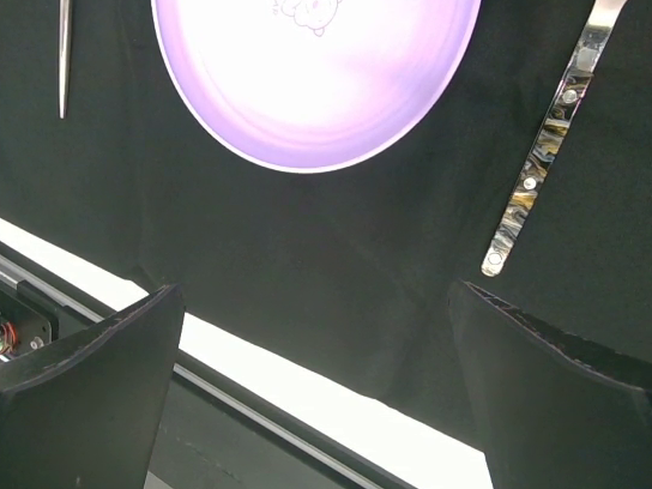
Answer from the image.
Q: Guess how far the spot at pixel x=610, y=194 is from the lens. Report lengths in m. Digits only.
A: 0.237
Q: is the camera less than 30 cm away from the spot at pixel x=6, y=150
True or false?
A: false
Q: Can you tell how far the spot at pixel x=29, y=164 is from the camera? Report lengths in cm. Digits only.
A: 42.7
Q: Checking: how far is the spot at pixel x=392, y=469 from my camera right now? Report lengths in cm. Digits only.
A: 35.6
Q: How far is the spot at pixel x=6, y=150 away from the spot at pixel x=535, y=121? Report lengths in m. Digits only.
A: 0.457
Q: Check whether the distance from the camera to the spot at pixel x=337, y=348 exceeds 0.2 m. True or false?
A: true
